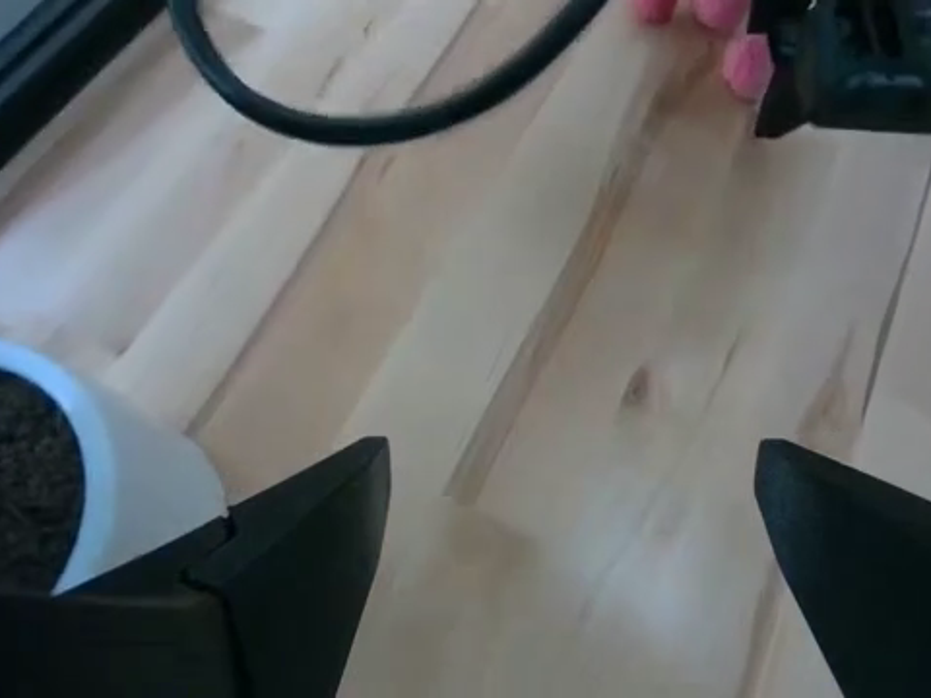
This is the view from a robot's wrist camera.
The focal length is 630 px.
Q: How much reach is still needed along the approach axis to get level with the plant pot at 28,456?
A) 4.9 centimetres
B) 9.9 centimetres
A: A) 4.9 centimetres
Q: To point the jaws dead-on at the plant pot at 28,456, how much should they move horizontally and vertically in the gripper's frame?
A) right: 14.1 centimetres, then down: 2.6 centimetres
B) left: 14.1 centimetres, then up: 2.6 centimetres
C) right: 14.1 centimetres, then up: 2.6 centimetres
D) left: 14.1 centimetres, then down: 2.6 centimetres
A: D) left: 14.1 centimetres, then down: 2.6 centimetres
